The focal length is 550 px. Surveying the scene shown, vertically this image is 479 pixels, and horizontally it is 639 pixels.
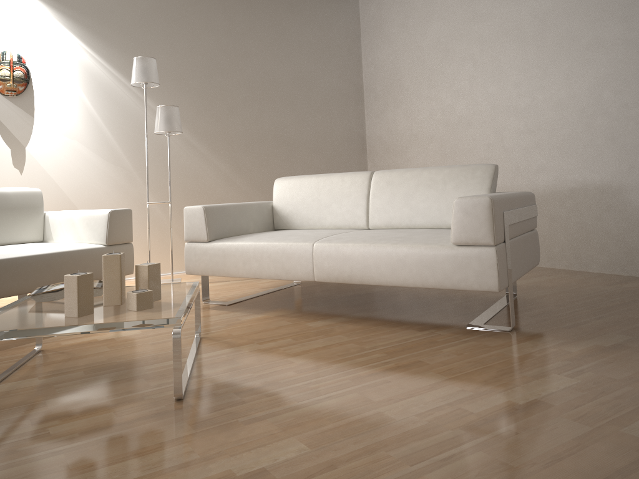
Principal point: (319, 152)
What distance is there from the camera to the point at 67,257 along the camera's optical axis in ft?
9.50

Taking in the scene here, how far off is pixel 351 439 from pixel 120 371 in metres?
1.04

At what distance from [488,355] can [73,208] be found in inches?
131

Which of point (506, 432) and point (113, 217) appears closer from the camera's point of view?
point (506, 432)

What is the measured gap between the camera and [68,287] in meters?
1.81

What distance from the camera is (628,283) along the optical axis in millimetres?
3247

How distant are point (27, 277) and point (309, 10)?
12.3 ft

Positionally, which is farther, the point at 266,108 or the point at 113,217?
the point at 266,108

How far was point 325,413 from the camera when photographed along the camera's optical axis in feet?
5.08

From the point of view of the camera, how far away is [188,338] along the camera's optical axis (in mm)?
2442

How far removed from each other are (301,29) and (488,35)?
187cm

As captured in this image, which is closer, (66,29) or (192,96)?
(66,29)

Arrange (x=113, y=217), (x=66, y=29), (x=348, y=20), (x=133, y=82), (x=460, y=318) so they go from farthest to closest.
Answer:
(x=348, y=20), (x=66, y=29), (x=133, y=82), (x=113, y=217), (x=460, y=318)

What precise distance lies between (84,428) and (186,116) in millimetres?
3411

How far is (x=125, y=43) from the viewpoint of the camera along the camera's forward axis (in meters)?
4.49

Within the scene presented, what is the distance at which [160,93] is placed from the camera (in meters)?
4.61

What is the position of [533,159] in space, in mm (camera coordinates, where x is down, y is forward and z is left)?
(54, 4089, -1599)

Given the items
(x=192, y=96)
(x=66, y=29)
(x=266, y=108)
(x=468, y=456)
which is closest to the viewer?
(x=468, y=456)

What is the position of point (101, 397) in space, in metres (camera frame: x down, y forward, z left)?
(0.79, 1.75, 0.70)

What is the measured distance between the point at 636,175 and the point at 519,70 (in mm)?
1164

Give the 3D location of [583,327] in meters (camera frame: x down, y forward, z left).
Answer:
(0.75, 2.32, -1.12)

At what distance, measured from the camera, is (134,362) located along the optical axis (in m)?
2.12

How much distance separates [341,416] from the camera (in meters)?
1.52
